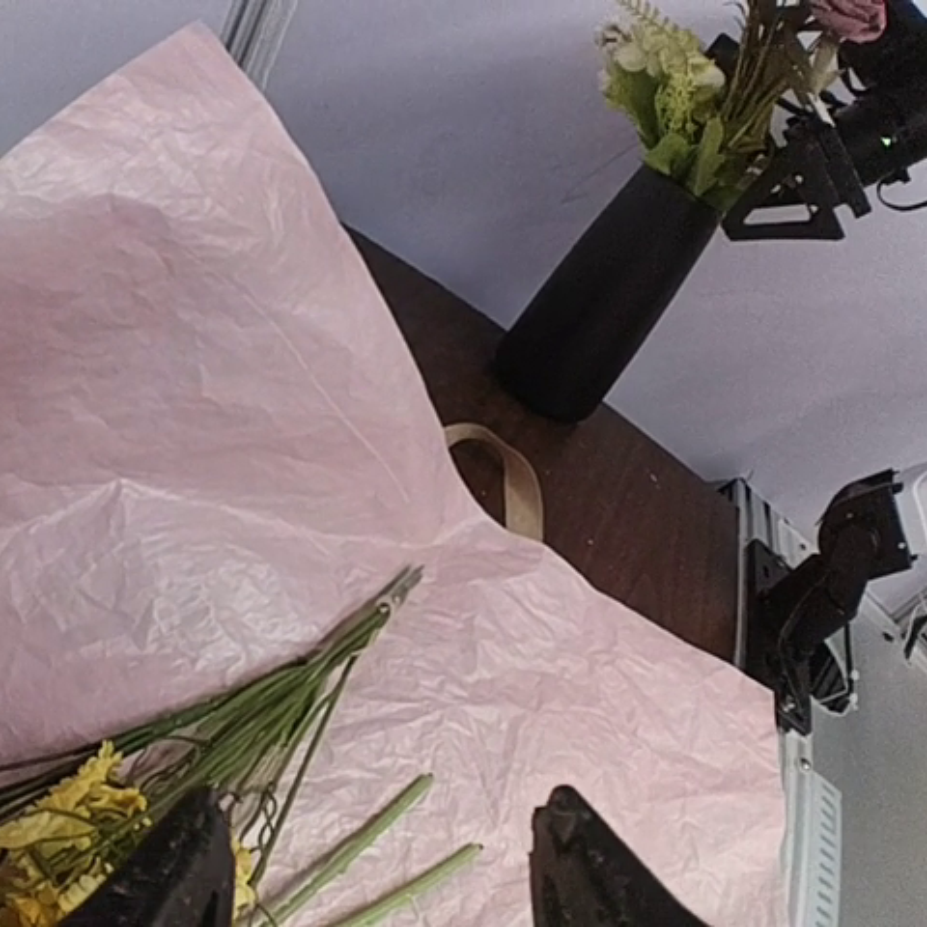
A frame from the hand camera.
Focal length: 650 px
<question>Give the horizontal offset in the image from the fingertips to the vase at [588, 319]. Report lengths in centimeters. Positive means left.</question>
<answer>-15.7</answer>
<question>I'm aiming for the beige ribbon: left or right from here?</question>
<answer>right</answer>
